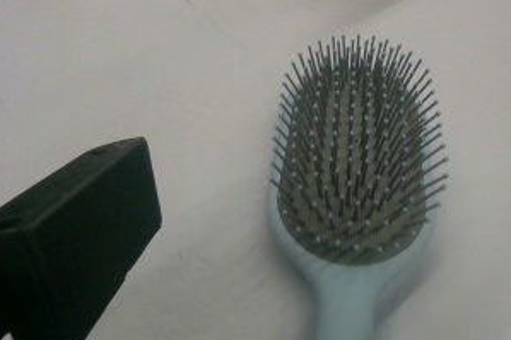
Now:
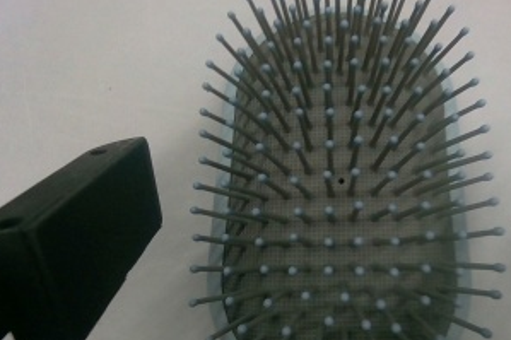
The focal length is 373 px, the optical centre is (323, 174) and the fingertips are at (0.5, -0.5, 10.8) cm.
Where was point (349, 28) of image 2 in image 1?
[366, 78]
